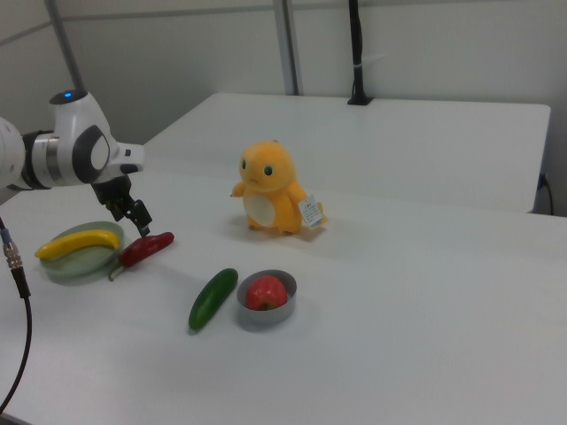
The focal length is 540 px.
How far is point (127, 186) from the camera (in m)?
1.11
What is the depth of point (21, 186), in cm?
95.1
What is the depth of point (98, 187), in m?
1.08
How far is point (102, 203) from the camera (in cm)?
120.3
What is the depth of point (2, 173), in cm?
70.2
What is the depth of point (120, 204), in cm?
113.2
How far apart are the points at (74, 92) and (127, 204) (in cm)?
25.3
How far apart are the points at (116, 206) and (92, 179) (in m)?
0.18
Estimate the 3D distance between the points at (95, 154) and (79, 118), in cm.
7.0
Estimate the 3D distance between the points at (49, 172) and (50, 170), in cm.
0.4
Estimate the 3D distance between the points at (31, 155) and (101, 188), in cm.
17.9
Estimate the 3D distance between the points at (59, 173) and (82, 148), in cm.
5.9
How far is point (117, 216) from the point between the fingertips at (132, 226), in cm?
4.5
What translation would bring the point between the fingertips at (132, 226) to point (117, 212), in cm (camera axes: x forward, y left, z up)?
0.8, 3.6, 3.2
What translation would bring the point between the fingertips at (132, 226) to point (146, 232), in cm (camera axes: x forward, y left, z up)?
-3.6, -4.1, -1.3
